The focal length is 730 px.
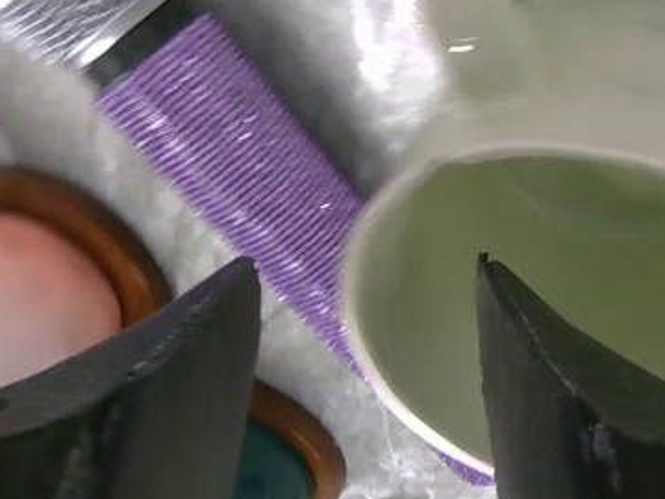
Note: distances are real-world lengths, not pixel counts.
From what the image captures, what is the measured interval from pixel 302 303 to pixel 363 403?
0.342 ft

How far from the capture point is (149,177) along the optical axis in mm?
279

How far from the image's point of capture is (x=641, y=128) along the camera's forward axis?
106mm

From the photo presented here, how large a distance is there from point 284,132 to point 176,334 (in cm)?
11.2

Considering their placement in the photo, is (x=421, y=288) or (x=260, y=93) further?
(x=260, y=93)

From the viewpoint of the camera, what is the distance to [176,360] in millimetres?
99

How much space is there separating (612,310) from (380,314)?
6.9 centimetres

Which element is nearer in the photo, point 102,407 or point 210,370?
point 102,407

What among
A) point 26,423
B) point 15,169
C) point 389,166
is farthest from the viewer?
point 15,169

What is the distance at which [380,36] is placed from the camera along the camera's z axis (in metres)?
0.20

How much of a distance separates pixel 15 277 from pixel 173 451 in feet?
0.69

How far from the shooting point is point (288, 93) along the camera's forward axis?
0.745 feet

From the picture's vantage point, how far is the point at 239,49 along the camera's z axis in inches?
8.12

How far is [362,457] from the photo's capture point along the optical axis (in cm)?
34.7

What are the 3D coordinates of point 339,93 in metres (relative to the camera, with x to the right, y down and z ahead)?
(0.002, -0.047, 0.219)

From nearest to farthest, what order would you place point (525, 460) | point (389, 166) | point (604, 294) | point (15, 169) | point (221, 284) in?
point (525, 460), point (221, 284), point (604, 294), point (389, 166), point (15, 169)

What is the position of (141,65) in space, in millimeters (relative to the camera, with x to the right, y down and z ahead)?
(-49, -47, 189)

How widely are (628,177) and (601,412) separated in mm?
135

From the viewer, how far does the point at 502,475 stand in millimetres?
120

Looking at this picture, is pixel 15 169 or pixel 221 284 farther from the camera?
pixel 15 169

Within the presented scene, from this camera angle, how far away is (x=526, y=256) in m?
0.20

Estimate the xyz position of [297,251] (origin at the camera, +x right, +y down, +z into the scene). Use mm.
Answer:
(-10, 0, 216)

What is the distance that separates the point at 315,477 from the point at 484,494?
0.08 m
